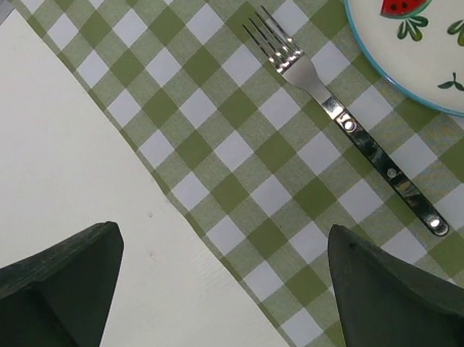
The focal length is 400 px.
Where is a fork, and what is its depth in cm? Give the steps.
Pixel: (286, 56)
Opposite edges: (251, 17), (444, 236)
Apparent span = sqrt((444 - 251)^2 + (236 - 17)^2) = 292 px
Actual span ≈ 22.1 cm
Distance from the camera = focal length * actual span / apparent span = 400 * 22.1 / 292 = 30.3 cm
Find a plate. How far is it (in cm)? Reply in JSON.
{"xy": [452, 13], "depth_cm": 27.8}
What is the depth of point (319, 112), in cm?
30.9
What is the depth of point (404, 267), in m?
0.10
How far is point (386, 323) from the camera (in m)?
0.09
